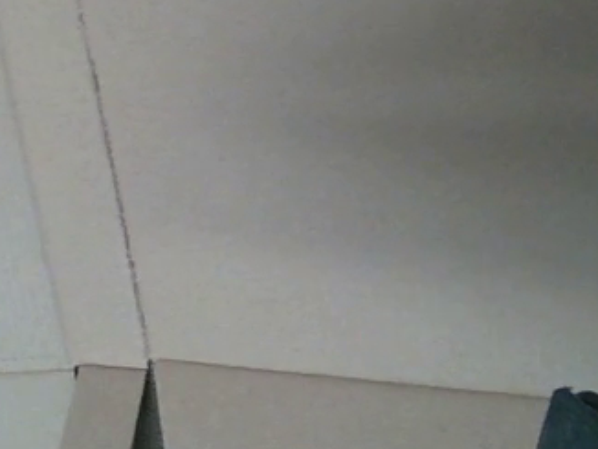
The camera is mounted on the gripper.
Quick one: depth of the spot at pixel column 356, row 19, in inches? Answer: 6.5
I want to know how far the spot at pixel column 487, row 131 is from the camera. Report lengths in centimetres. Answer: 15.7
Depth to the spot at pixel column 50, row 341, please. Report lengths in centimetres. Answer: 21.9
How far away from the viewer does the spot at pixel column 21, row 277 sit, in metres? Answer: 0.215
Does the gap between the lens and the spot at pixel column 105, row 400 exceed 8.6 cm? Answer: Yes.
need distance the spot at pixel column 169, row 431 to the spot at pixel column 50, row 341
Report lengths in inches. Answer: 1.9
